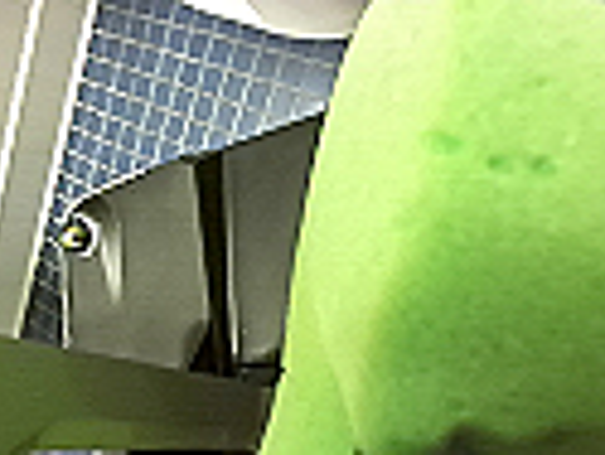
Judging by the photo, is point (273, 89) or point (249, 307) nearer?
point (249, 307)

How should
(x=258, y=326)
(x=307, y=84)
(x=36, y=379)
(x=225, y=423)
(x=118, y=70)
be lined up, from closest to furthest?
1. (x=36, y=379)
2. (x=225, y=423)
3. (x=258, y=326)
4. (x=307, y=84)
5. (x=118, y=70)

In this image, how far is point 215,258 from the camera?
1.549 feet

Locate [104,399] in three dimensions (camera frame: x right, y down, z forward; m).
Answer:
(-0.074, 0.064, 0.162)

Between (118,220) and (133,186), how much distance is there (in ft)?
0.15

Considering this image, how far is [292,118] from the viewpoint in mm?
720

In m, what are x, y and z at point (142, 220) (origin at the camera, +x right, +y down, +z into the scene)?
(-0.186, -0.008, 0.509)

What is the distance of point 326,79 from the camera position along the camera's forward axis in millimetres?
690

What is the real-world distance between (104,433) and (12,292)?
104.5 cm

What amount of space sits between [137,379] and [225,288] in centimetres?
29.6

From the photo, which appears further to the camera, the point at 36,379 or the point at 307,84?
the point at 307,84

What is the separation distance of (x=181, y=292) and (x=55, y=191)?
685 mm

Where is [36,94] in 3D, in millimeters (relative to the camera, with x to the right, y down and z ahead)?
(-565, -284, 940)

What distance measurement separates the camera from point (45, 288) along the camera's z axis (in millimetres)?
1020

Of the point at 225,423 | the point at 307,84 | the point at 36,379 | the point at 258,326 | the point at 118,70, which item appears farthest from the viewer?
the point at 118,70

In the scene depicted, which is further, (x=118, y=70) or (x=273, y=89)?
(x=118, y=70)

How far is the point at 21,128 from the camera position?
94.1cm

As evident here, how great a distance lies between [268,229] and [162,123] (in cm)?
49.3

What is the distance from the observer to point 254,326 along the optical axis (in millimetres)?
451

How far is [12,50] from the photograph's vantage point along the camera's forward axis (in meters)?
0.89

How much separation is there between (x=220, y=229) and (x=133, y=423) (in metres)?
0.33

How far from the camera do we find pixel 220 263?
0.47 metres

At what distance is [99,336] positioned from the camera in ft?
1.72
